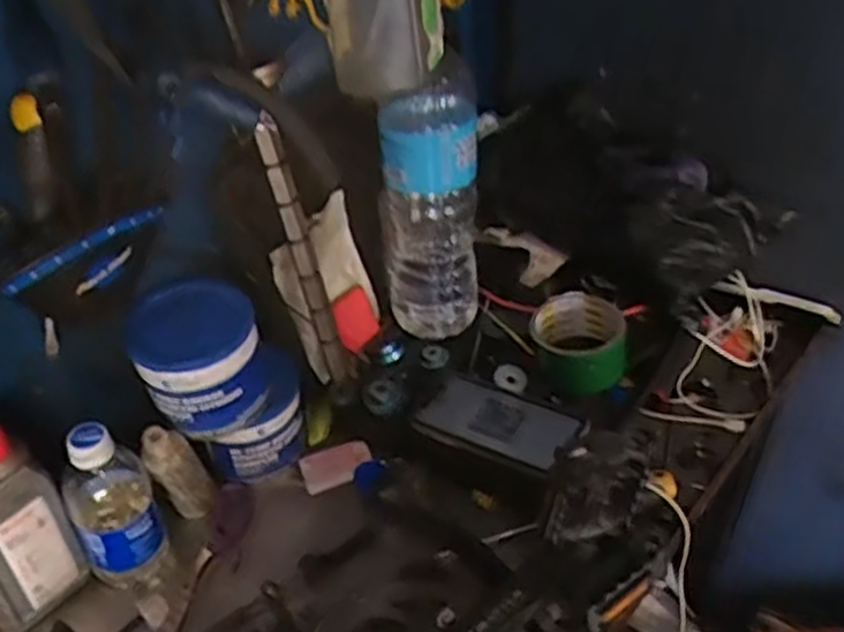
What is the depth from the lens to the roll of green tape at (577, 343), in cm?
77.7
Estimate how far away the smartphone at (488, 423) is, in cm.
74.6
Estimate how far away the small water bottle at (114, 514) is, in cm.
65.8
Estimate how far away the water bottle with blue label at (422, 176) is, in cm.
79.4
